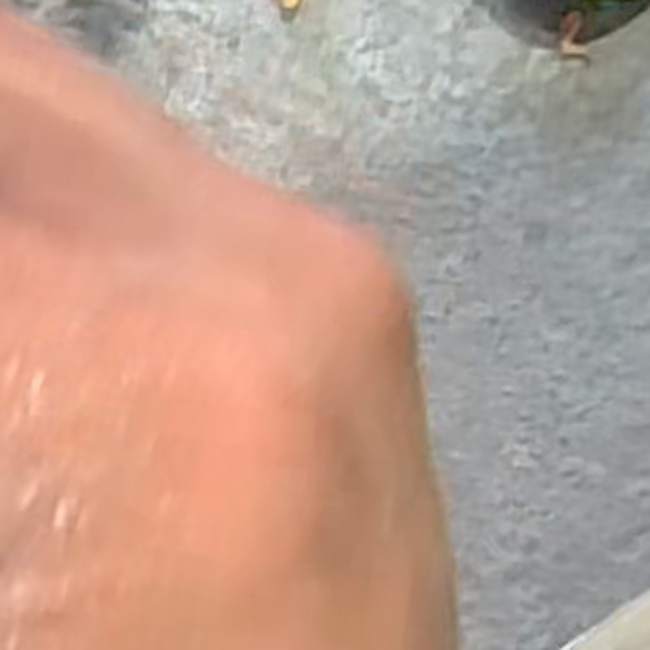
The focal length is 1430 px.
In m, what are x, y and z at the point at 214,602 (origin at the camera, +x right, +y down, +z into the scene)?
(-0.008, 0.021, 0.105)

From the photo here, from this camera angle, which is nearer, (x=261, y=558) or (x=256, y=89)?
(x=261, y=558)

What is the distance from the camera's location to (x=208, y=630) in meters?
0.106

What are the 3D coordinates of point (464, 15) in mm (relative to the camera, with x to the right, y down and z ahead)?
(46, -103, 479)

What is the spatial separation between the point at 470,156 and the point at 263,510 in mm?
383

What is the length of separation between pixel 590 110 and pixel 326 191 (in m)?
0.091

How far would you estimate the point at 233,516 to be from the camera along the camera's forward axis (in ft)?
0.344

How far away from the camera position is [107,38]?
1.606ft

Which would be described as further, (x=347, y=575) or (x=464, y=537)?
(x=464, y=537)

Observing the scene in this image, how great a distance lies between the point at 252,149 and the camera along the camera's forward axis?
48.4 cm

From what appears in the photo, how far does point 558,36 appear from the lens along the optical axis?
476mm

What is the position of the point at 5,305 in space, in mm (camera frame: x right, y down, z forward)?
(-24, -1, 106)

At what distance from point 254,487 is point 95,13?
0.410 m

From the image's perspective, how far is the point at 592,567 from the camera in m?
0.470

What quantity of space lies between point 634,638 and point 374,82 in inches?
7.80

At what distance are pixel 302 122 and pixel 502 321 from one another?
94 millimetres

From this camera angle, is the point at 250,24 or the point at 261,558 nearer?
the point at 261,558

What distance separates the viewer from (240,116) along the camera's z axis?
484mm

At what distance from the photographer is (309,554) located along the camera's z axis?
109 millimetres

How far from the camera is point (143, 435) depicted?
0.340 ft
